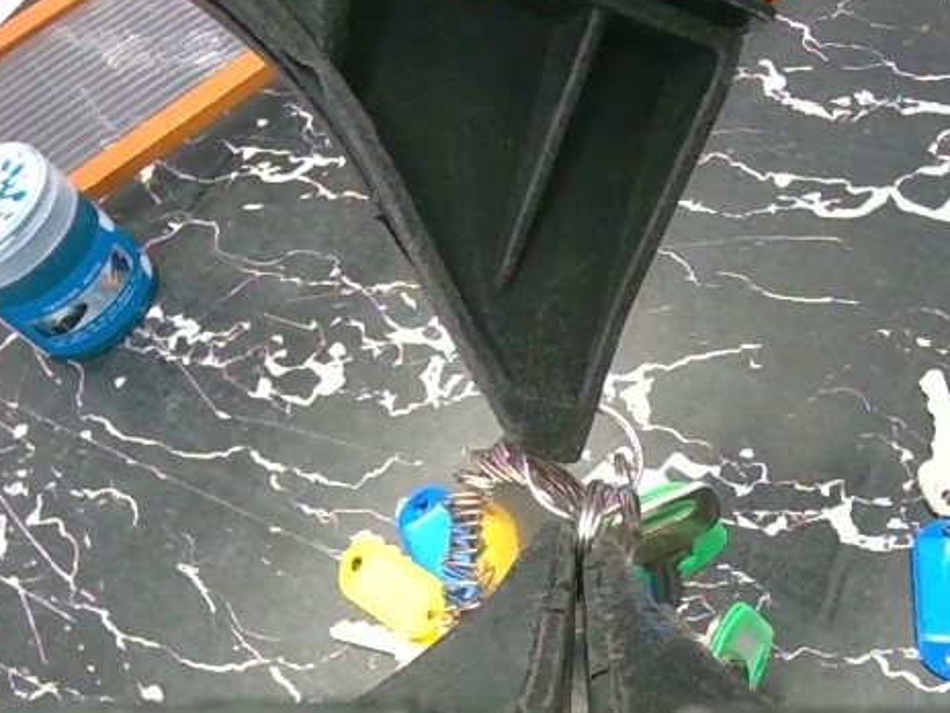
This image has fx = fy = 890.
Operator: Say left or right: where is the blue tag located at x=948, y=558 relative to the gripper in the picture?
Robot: Right
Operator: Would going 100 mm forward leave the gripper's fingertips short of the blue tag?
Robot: No
